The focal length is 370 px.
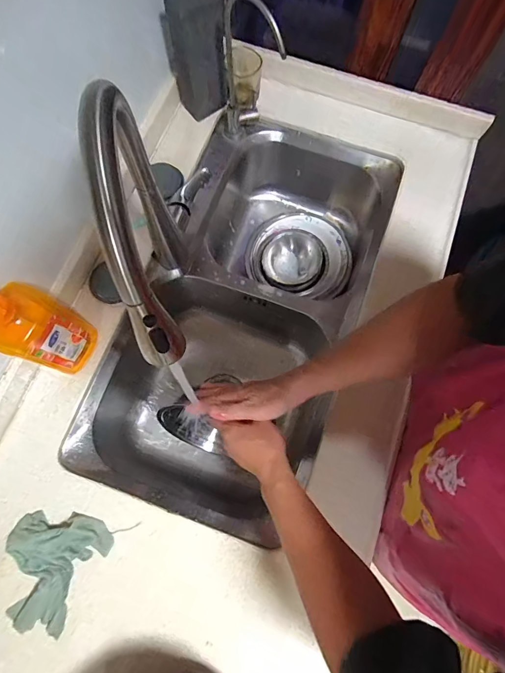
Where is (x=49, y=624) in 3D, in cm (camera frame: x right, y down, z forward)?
(-28.4, 40.4, 51.5)

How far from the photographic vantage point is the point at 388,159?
75.5cm

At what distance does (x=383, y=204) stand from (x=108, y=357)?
2.085 ft

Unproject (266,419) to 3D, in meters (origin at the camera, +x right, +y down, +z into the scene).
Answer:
(0.019, 0.112, 0.493)

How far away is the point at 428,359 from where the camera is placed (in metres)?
0.44

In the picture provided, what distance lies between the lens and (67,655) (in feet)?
1.68

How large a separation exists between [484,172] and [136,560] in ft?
3.55

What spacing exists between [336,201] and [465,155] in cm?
27.9

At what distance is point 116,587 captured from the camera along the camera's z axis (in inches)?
21.26

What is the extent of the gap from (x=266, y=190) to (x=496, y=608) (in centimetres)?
86.0

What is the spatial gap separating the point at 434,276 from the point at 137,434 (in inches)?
26.40

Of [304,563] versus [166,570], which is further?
[166,570]

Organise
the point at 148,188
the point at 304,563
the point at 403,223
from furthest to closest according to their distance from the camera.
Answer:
the point at 403,223 > the point at 148,188 > the point at 304,563

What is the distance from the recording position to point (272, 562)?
543mm

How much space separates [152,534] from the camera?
561mm

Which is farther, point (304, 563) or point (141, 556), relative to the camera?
point (141, 556)

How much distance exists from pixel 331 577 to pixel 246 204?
31.89 inches

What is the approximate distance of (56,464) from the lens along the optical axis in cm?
59.0

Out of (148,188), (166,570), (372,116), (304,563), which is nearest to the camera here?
(304,563)

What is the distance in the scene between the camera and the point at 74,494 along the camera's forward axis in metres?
0.58

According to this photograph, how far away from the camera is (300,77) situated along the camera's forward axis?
0.77 m

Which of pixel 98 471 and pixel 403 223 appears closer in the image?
pixel 98 471

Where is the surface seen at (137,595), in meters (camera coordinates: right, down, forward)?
(-0.169, 0.380, 0.540)
